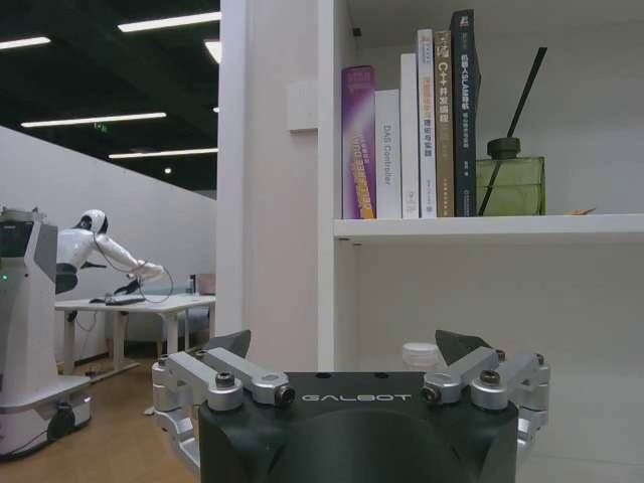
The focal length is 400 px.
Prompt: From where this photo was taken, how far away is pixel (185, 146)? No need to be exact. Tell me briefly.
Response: Roughly 6.8 metres from the viewpoint.

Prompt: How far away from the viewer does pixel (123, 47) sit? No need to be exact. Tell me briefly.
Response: Roughly 4.5 metres.

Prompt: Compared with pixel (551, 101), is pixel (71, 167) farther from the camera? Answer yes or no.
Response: yes

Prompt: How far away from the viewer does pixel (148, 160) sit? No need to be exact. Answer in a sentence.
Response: Pixel (148, 160) sits about 7.0 metres away.

